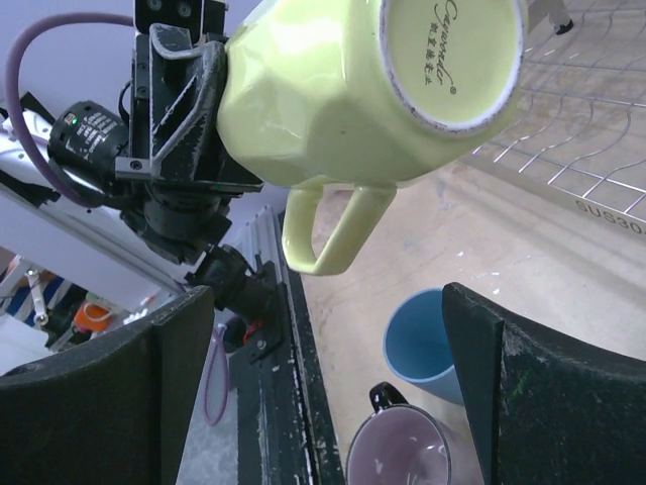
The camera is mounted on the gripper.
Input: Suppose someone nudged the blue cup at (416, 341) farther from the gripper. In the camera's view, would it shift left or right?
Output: right
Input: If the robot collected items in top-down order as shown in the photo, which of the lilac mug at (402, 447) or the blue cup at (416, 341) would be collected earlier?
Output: the blue cup
